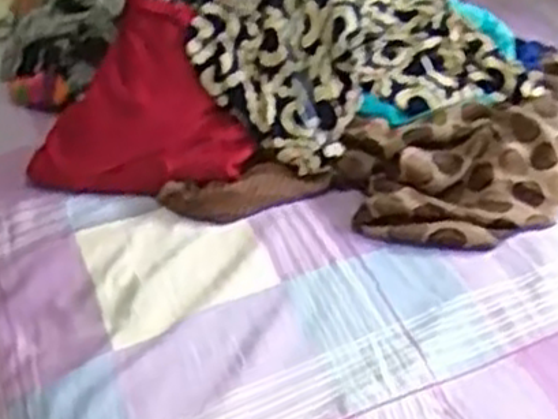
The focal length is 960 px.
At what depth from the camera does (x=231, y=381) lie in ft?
2.263

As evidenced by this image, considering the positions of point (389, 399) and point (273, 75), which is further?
point (273, 75)

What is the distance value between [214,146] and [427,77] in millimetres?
234

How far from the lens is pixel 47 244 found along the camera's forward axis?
2.687ft

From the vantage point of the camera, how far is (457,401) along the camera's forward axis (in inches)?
27.07

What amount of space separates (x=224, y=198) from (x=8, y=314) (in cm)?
19.9

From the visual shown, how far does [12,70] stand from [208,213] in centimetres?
30.5

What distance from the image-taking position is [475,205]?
853 mm

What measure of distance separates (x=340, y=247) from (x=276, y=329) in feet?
0.401

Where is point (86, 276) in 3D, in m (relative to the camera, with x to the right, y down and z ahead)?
(-0.153, 0.053, 0.787)

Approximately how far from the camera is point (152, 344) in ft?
2.343

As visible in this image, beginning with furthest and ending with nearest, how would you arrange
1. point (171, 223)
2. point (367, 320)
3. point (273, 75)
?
point (273, 75)
point (171, 223)
point (367, 320)

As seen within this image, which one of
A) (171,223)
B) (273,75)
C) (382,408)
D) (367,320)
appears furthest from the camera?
(273,75)

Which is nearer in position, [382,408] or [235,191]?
[382,408]

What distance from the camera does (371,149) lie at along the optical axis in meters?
0.893

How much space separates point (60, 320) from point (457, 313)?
1.015 ft

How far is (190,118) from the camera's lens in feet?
2.912

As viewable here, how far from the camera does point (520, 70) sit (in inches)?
39.07

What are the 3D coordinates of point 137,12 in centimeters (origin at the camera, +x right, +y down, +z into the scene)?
(-13.3, -18.6, 91.5)

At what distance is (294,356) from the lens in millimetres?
715

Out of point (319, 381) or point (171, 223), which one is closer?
point (319, 381)

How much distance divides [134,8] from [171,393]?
0.401 metres

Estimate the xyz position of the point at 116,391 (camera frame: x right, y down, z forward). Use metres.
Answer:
(-0.111, 0.125, 0.677)
